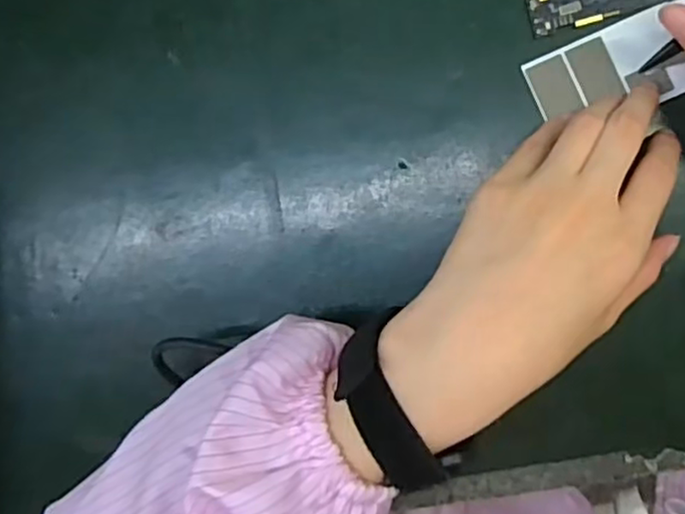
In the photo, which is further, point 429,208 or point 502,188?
point 429,208

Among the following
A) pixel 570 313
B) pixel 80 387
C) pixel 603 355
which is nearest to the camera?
pixel 570 313

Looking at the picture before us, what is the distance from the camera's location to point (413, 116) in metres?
0.34

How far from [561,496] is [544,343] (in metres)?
0.23

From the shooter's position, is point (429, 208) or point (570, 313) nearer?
point (570, 313)

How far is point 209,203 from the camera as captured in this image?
37.2 centimetres

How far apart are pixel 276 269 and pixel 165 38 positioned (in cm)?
14.4

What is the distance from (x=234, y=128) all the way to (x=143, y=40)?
74 millimetres

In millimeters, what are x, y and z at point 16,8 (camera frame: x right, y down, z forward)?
(-185, -145, 389)

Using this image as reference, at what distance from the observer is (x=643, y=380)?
32.4cm

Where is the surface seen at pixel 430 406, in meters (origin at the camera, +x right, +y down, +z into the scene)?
(0.035, 0.055, 0.262)

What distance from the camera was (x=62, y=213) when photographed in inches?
15.40

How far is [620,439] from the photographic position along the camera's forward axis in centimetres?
32.7

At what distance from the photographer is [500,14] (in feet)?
1.05

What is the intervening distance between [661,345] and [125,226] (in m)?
0.29

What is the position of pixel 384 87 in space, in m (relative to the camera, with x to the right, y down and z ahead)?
(0.023, -0.090, 0.341)

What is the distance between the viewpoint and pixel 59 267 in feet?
1.29

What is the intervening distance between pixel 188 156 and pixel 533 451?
9.28 inches

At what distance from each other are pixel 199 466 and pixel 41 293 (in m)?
0.18

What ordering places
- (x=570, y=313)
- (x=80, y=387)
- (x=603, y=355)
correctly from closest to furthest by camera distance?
(x=570, y=313)
(x=603, y=355)
(x=80, y=387)

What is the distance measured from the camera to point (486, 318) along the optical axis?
26.1 cm

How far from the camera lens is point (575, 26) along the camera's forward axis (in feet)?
1.02
